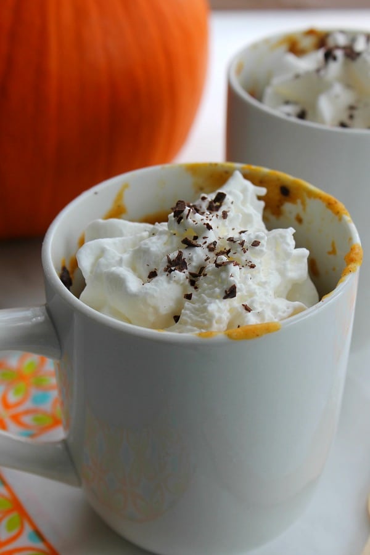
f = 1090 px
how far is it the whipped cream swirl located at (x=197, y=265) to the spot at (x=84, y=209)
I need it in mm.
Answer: Roughly 45 mm
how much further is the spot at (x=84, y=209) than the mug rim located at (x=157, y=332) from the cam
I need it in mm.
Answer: Roughly 55 mm
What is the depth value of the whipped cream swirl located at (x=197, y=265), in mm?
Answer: Roughly 309 mm
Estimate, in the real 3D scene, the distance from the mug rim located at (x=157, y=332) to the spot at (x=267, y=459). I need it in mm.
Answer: Roughly 51 mm
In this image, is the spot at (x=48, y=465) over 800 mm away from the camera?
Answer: No
